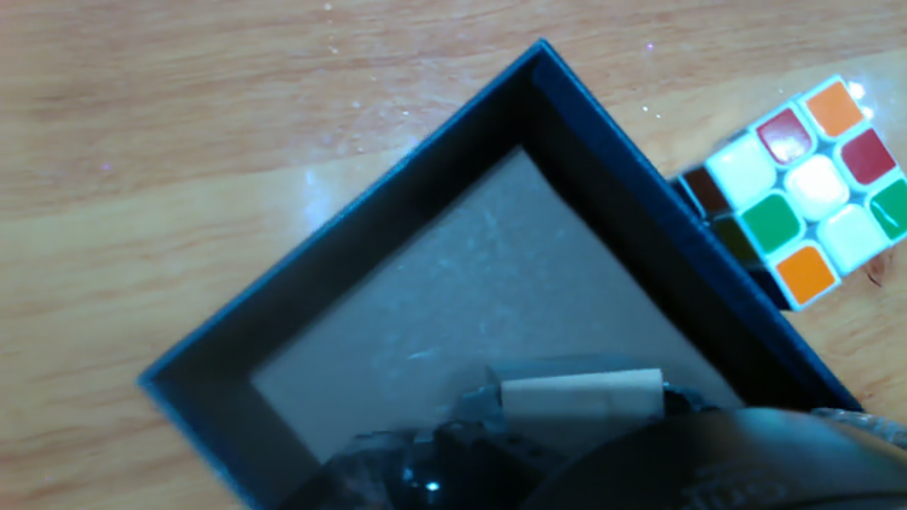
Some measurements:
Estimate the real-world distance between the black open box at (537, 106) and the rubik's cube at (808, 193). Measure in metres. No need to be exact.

0.09 m

